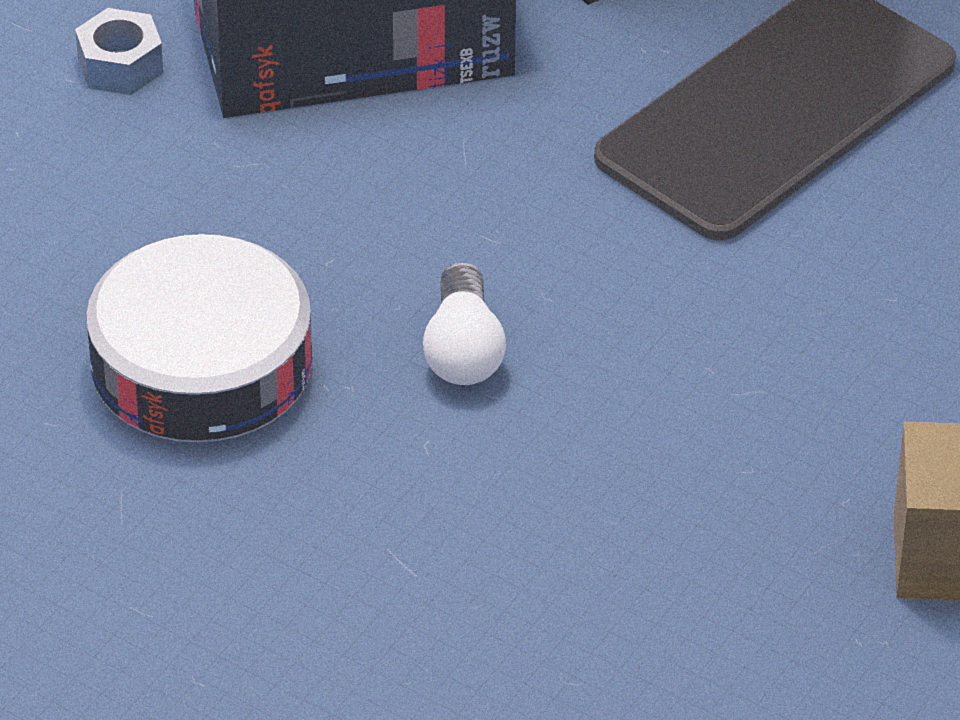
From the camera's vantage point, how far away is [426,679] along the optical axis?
1462 mm

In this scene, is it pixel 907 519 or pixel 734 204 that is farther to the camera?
pixel 734 204

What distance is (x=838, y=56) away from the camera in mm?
1687

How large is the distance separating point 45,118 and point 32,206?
0.052 m

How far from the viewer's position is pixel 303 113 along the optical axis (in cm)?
167.3

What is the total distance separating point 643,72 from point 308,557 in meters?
0.300

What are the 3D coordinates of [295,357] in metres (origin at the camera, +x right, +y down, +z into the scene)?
(-0.070, -0.001, 1.537)

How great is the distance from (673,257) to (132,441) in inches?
9.12

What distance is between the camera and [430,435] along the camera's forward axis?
154.6 cm

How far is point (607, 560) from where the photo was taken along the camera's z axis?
4.929ft

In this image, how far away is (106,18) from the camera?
1688 mm

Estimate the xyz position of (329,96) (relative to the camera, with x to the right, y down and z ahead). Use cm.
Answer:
(-6.2, -10.8, 167.4)

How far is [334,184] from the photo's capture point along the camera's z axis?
1.643 m

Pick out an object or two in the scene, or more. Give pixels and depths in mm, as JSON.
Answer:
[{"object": "phone", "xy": [773, 111], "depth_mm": 1663}, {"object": "bulb", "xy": [463, 329], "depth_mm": 1544}]

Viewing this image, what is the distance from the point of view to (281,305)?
1.545 meters

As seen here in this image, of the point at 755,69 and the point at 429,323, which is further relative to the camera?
the point at 755,69

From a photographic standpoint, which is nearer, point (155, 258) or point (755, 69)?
point (155, 258)

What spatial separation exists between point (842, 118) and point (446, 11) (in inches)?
6.58
